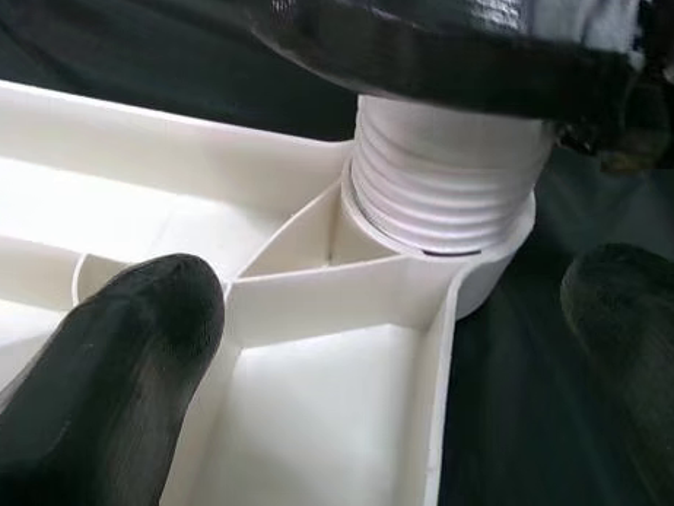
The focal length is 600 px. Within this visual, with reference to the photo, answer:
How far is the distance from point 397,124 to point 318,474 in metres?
0.100

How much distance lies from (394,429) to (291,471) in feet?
0.107

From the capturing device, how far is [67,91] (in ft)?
0.841

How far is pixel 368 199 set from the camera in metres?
0.174

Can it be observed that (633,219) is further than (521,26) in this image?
Yes

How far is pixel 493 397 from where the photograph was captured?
0.196 meters

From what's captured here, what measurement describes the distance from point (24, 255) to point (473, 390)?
0.147m

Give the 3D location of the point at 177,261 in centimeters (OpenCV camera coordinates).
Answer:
(-2.5, 0.1, 9.4)

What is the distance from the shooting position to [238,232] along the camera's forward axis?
218mm

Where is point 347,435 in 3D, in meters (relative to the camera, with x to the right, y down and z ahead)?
(0.003, 0.054, 0.178)

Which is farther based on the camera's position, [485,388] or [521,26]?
[485,388]

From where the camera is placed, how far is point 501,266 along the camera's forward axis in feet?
0.605

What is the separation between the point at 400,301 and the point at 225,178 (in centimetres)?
8.1

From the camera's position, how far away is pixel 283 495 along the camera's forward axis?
16.8 centimetres

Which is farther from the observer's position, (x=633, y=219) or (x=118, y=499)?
(x=633, y=219)

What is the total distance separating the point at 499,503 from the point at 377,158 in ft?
0.351

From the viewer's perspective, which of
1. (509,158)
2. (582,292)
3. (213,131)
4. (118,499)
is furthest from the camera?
(213,131)

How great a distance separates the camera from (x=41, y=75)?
0.854 ft

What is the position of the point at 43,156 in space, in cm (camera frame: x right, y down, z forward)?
(-11.3, -3.7, 23.0)

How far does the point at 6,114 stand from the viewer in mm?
218

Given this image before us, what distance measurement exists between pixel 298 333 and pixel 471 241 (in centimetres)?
6.2

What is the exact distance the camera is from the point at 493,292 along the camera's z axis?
0.733 ft

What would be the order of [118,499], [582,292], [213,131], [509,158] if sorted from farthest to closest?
[213,131]
[509,158]
[582,292]
[118,499]
